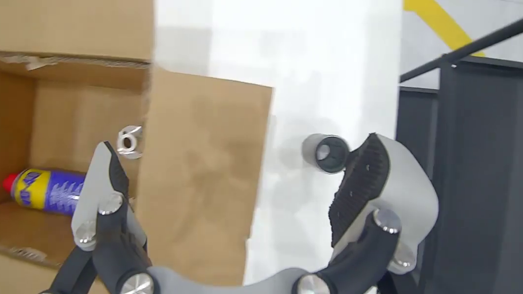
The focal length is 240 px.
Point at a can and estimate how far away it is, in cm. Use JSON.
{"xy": [48, 188], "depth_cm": 33.9}
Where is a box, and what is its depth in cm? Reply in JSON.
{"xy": [205, 155], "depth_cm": 23.2}
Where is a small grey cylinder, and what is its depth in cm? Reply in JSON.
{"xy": [324, 151], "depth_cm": 32.2}
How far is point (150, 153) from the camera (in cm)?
23.4
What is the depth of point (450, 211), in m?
0.545
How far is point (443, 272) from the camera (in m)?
0.538
